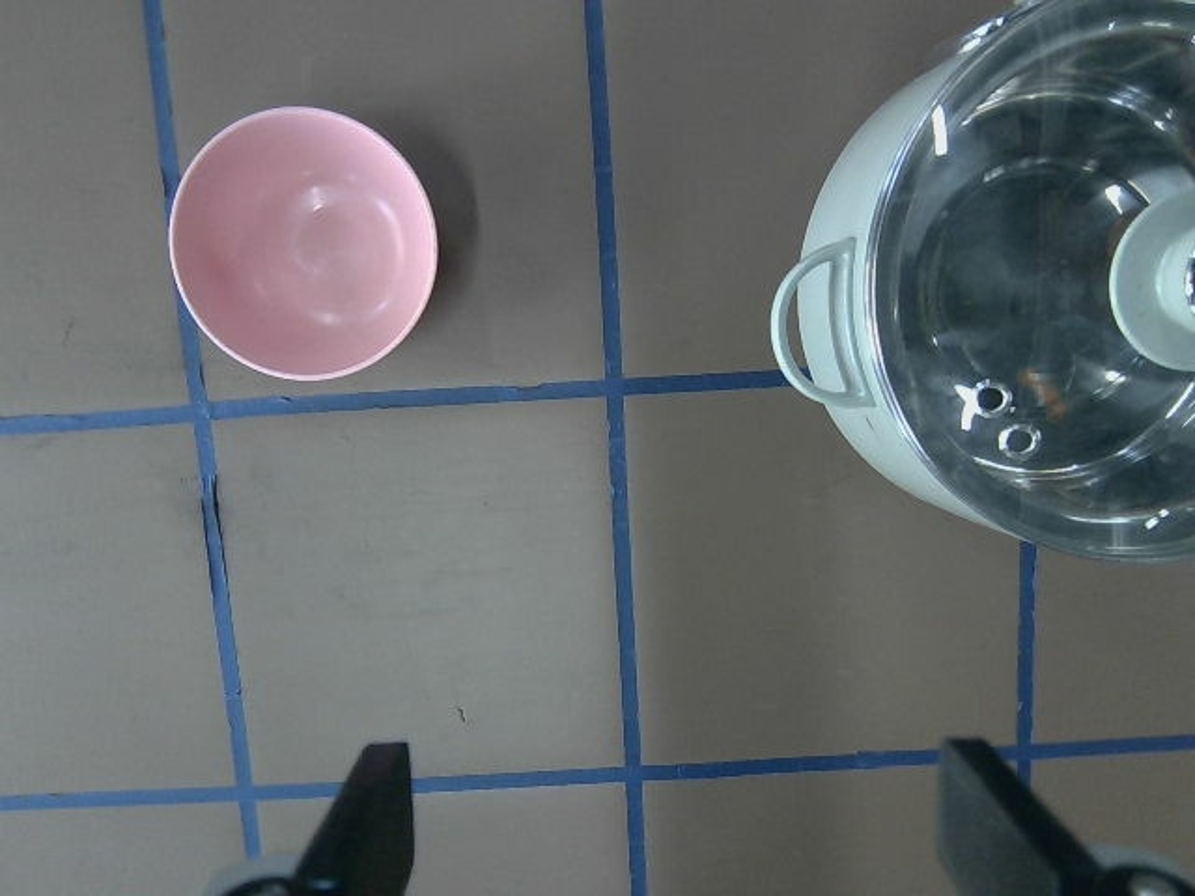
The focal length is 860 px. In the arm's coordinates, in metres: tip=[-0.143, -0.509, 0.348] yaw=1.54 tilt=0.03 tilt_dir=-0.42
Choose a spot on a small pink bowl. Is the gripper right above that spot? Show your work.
Small pink bowl: at (301, 215)
Where the gripper would land: (630, 472)
Error right in the image ~ -0.179 m
Error up in the image ~ 0.146 m
Image right, in the arm's axes = (cos(yaw), sin(yaw)) = (cos(1.54), sin(1.54)) = (0.031, 1.000)
Image up, in the arm's axes = (-sin(yaw), cos(yaw)) = (-1.000, 0.031)
Move = error right * image right + error up * image up = -0.179 * (0.031, 1.000) + 0.146 * (-1.000, 0.031) = (-0.152, -0.174) m
New position = tip + move = (-0.143, -0.509) + (-0.152, -0.174) = (-0.295, -0.683) m
Distance to move = sqrt((-0.152)**2 + (-0.174)**2) = 0.231 m
Lined up (within 0.02 m)? 0.231 >= 0.02, so no
